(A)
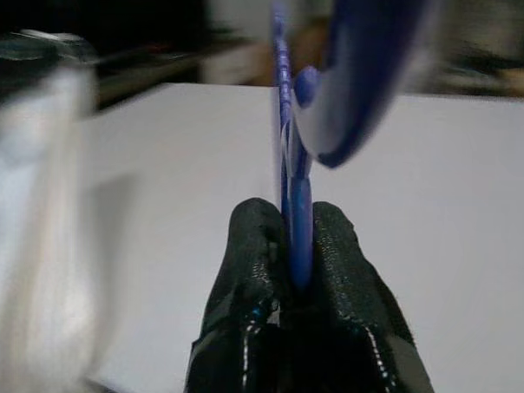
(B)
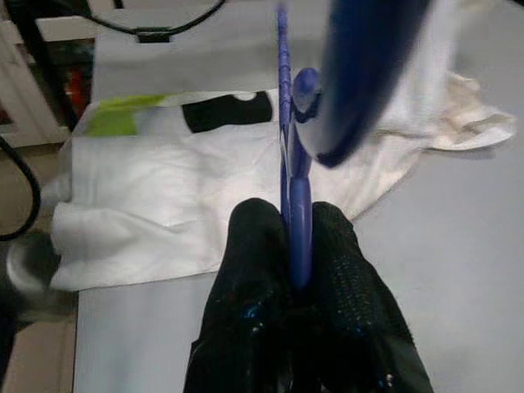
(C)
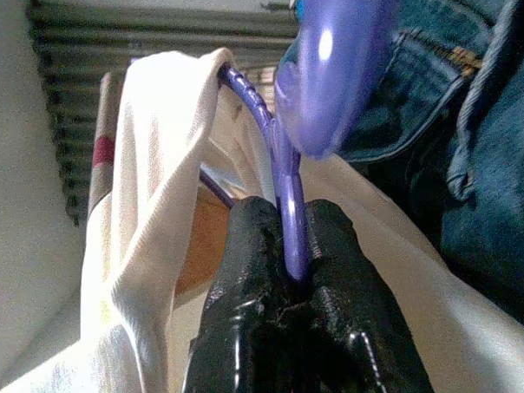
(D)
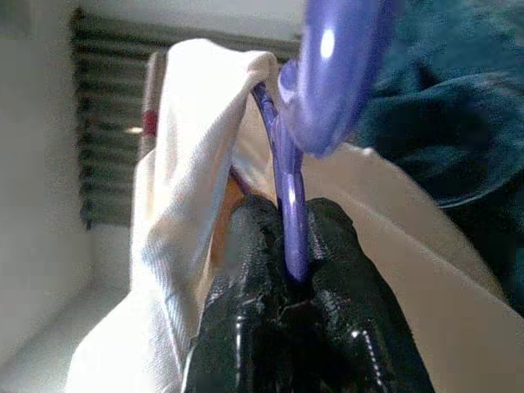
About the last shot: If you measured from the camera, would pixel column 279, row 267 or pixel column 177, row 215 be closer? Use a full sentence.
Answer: Weighing pixel column 279, row 267 against pixel column 177, row 215 for camera distance, the nearer is pixel column 279, row 267.
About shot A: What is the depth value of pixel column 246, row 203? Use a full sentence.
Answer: From the lens, pixel column 246, row 203 is about 0.087 metres away.
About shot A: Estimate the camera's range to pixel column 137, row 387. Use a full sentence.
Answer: Pixel column 137, row 387 sits 0.251 metres from the camera.
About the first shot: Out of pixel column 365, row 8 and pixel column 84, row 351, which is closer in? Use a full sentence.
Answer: For pixel column 365, row 8 versus pixel column 84, row 351, closer to the camera is pixel column 365, row 8.
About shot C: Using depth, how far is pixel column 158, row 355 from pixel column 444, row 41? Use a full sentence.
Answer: Pixel column 158, row 355 and pixel column 444, row 41 sit about 0.179 metres from each other.
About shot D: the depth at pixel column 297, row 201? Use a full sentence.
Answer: By my estimate, pixel column 297, row 201 is 0.074 metres from the camera.
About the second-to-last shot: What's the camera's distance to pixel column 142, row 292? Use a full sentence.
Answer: Pixel column 142, row 292 lies at roughly 0.099 metres from the camera.
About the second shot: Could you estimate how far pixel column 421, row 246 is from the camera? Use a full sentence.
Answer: Seen from the camera, pixel column 421, row 246 lies at a depth of 0.246 metres.
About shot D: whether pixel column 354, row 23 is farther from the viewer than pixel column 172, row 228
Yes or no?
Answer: no
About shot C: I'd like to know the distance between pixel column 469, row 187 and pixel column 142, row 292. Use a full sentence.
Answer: The straight-line distance between pixel column 469, row 187 and pixel column 142, row 292 is 0.134 metres.
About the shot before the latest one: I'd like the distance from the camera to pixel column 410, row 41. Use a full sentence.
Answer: The distance between the lens and pixel column 410, row 41 is 0.181 metres.
